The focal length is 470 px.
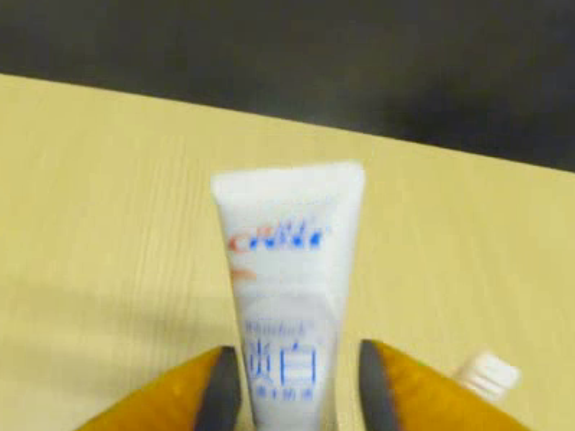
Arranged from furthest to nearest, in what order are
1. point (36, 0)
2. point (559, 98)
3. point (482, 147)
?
point (482, 147) → point (559, 98) → point (36, 0)

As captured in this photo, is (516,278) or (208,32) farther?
(208,32)

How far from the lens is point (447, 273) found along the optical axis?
0.38 m

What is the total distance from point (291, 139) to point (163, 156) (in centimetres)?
13.7

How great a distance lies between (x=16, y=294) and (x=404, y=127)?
0.51m

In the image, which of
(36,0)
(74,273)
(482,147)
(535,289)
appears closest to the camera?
(74,273)

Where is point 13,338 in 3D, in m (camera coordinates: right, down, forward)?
(-0.180, 0.099, 0.255)

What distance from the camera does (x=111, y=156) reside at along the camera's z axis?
1.254ft

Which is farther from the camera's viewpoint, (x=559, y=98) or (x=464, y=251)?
(x=559, y=98)

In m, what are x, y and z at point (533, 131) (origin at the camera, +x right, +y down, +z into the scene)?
(0.352, -0.125, 0.572)

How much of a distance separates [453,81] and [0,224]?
1.712 ft

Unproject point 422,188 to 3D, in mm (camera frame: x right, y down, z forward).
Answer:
(140, -30, 456)

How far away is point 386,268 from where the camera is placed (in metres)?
0.37

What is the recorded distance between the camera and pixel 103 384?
25.8 centimetres

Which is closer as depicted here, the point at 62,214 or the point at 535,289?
the point at 62,214

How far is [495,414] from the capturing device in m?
0.10

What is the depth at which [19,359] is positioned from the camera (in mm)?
247

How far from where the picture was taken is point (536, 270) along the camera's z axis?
0.41m

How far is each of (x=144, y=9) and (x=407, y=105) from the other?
355 mm

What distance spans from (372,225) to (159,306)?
203 mm

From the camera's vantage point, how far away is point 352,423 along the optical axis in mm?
273

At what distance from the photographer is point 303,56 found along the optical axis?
1.661 ft

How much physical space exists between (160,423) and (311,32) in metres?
0.48
